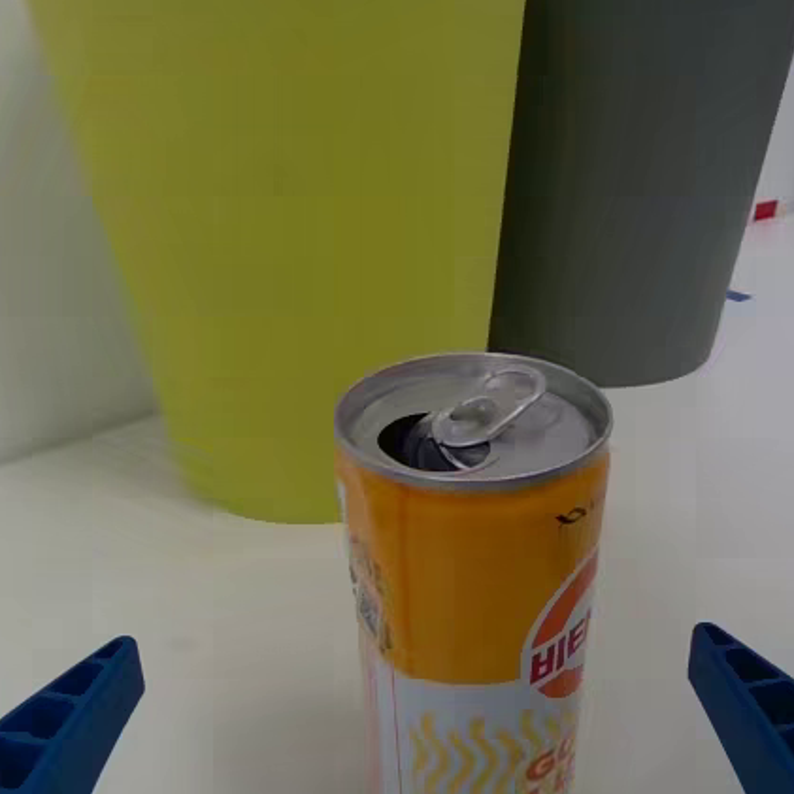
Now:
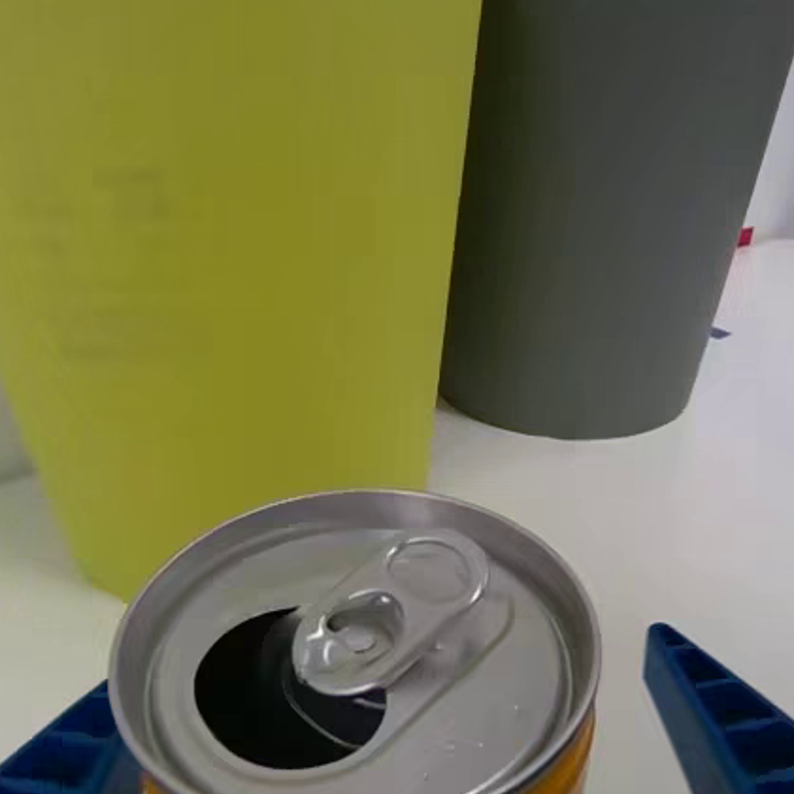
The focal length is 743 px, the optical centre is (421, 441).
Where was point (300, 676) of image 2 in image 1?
[437, 439]
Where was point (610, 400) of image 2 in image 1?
[638, 352]
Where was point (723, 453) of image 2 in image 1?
[739, 397]
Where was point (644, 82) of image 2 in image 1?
[663, 72]
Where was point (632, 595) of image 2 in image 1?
[655, 505]
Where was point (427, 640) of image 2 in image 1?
[511, 420]
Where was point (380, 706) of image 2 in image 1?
[485, 451]
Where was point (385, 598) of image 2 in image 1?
[484, 404]
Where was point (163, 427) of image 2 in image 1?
[276, 361]
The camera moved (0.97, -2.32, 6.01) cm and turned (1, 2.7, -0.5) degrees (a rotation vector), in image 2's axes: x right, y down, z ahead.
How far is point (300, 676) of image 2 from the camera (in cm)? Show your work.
Same point in image 1: (437, 439)
Lens distortion: small
Corrected for the turn = (437, 439) rotated by (-1, -2.7, 0.5) degrees = (402, 452)
Shift in y = 452 - 676 = -224 px
Pixels from centre = 452 - 441 = 11 px
Depth = (focal length * move down - pixels from centre * move ahead) / shift = (743 * (-2.32) - 11 * 6.01) / (-224) = (-1723.76 - 66.11) / (-224) = -1789.87 / (-224) = 8.0 cm
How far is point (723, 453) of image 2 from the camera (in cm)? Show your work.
Same point in image 1: (739, 397)
Lens distortion: small
Corrected for the turn = (739, 397) rotated by (-1, -2.7, 0.5) degrees = (698, 413)
Shift in y = 413 - 453 = -40 px
Pixels from centre = 413 - 441 = -28 px
Depth = (focal length * move down - pixels from centre * move ahead) / shift = (743 * (-2.32) - (-28) * 6.01) / (-40) = (-1723.76 - (-168.28)) / (-40) = -1555.48 / (-40) = 38.9 cm
